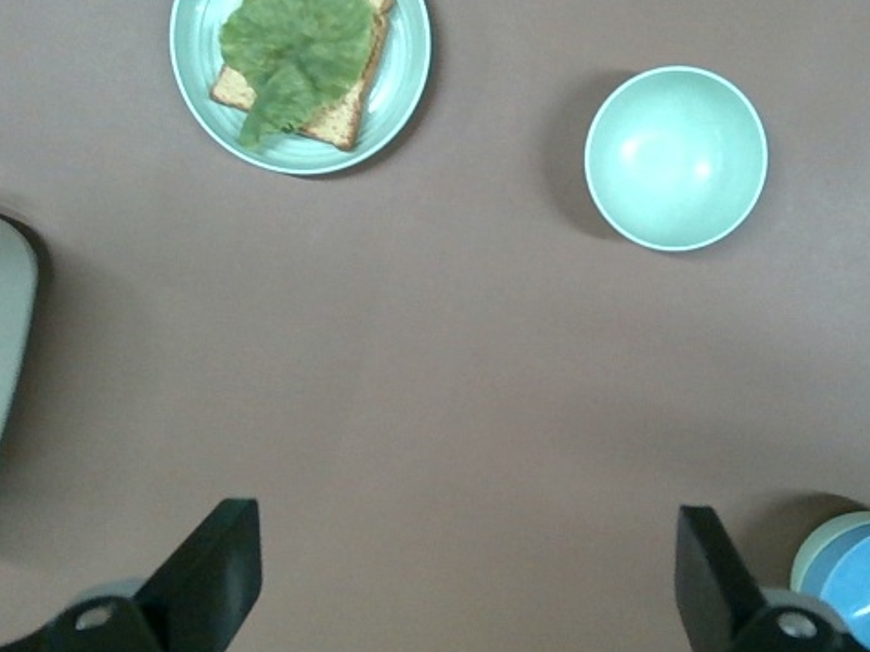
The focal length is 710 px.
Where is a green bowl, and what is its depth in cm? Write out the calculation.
Location: (677, 145)
Endpoints: (676, 66), (676, 249)
Size in the image = 249 - 66 = 183 px
Actual size ~ 13.5 cm
Depth = focal length * actual size / size in the image = 710 * 13.5 / 183 = 52.4 cm
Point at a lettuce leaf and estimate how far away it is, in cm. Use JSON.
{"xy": [298, 39], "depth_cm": 53.2}
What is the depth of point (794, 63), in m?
0.567
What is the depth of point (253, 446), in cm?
59.7
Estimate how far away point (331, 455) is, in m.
0.598
